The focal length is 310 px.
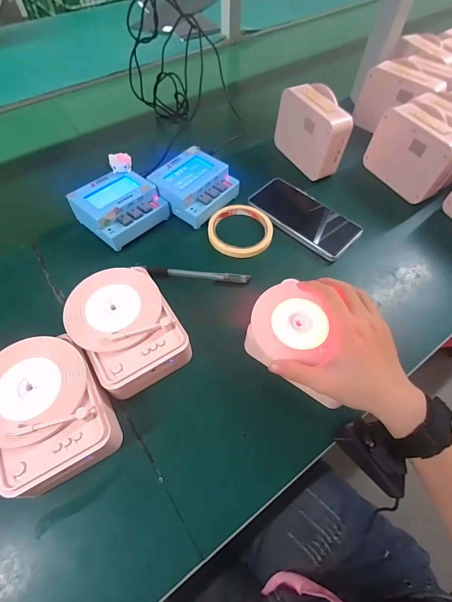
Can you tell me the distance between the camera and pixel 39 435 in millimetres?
270

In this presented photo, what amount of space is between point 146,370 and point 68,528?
152 mm

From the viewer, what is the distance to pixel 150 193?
445mm

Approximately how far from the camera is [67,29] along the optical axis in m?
0.980

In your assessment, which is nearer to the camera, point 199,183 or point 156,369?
point 156,369

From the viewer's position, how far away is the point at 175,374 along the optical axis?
34.7cm

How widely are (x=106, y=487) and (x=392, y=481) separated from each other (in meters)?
0.265

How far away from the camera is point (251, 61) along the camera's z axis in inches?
34.87

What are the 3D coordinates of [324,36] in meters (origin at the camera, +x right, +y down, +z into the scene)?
(0.257, -0.693, 0.810)

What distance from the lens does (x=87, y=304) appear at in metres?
0.338

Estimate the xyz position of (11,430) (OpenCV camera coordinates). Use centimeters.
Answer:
(-18.6, 11.2, 26.9)

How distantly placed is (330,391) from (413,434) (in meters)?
0.074

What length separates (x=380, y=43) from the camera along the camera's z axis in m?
0.547

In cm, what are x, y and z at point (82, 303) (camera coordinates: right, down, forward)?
(-15.6, 0.3, 33.8)

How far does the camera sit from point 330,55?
83.1cm

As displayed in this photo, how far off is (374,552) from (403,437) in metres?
0.199

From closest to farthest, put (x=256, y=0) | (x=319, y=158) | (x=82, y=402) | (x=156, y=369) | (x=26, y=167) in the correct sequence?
(x=82, y=402) < (x=156, y=369) < (x=319, y=158) < (x=26, y=167) < (x=256, y=0)

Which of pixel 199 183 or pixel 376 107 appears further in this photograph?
pixel 376 107

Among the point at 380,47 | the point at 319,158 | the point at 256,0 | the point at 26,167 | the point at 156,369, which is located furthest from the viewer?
the point at 256,0

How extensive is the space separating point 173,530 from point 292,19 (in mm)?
1095

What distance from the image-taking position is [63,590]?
258mm

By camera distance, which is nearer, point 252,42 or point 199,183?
point 199,183

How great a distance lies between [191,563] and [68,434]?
0.154 meters
